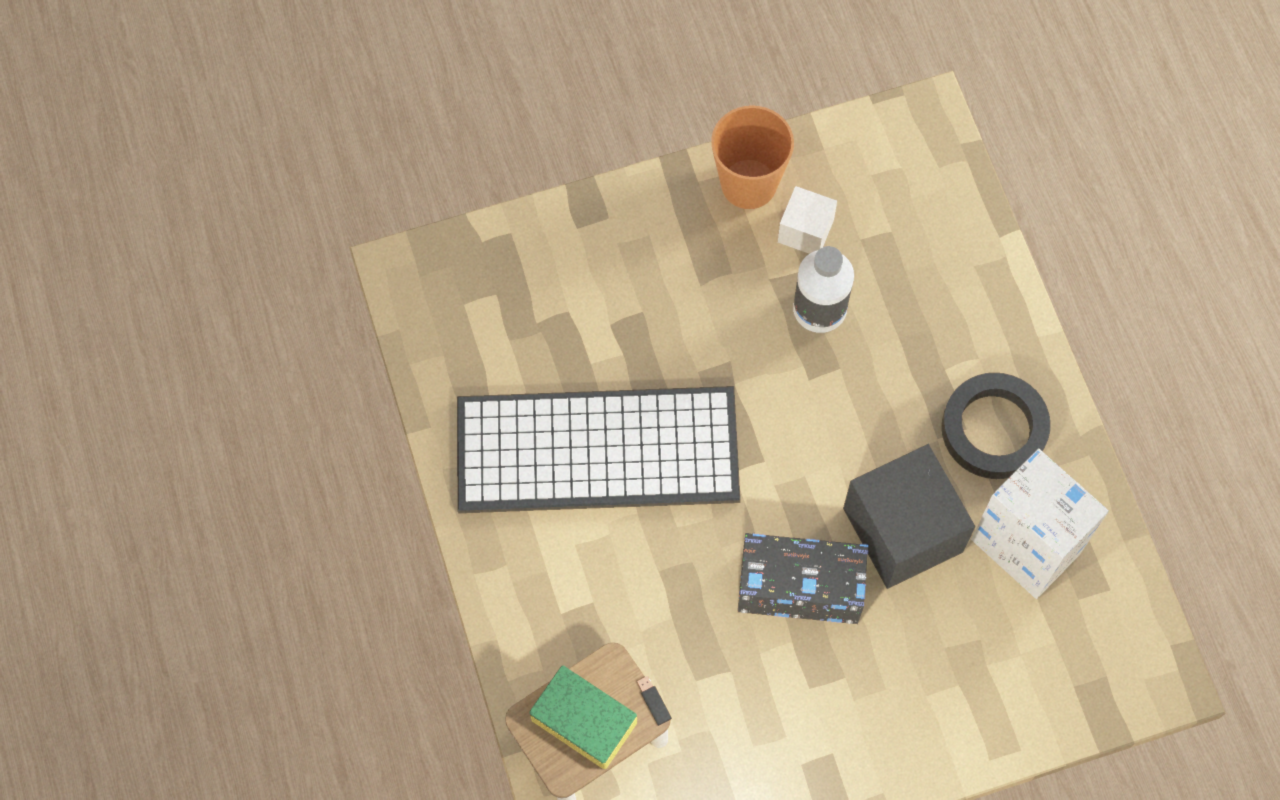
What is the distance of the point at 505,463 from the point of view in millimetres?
2219

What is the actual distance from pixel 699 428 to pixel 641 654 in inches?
9.92

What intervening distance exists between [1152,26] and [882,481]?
1.539m

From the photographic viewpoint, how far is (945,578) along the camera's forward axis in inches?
86.11

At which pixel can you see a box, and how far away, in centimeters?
[908, 516], 211.1 centimeters

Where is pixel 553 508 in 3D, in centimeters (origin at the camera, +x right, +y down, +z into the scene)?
(-9.2, 11.5, 221.1)

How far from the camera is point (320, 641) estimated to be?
3.026 m

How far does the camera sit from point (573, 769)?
203.4cm

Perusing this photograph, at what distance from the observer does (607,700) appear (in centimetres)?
202.1

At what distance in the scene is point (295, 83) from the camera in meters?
3.349

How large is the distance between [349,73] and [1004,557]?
1619 mm

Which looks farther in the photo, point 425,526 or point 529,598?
point 425,526

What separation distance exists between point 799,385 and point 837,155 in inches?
11.20

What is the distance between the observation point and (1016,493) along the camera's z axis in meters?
2.056

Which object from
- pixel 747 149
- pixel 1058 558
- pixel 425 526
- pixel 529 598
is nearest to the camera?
pixel 1058 558

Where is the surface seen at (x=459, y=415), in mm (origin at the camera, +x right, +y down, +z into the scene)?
(-195, 17, 2242)

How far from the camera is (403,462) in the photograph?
10.239 ft

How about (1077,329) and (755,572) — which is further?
(1077,329)
